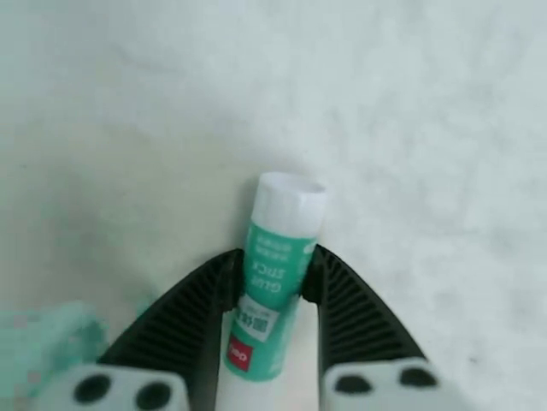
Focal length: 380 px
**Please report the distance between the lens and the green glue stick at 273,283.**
About 0.134 m.

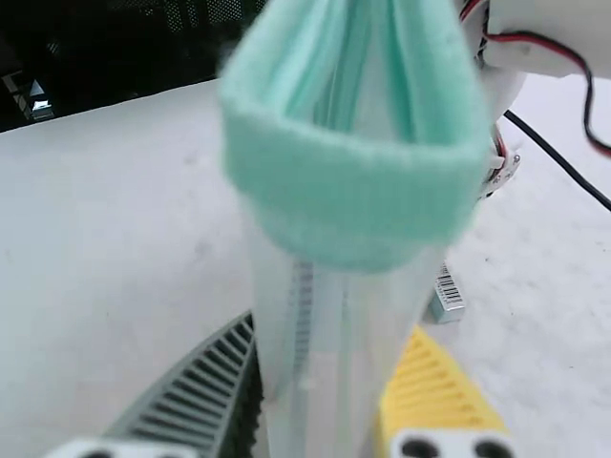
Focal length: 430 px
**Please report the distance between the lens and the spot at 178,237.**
About 0.314 m.

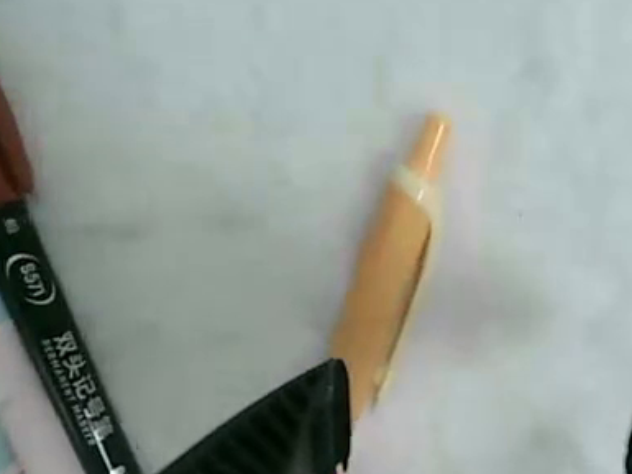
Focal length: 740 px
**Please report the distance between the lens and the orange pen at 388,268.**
About 0.158 m.

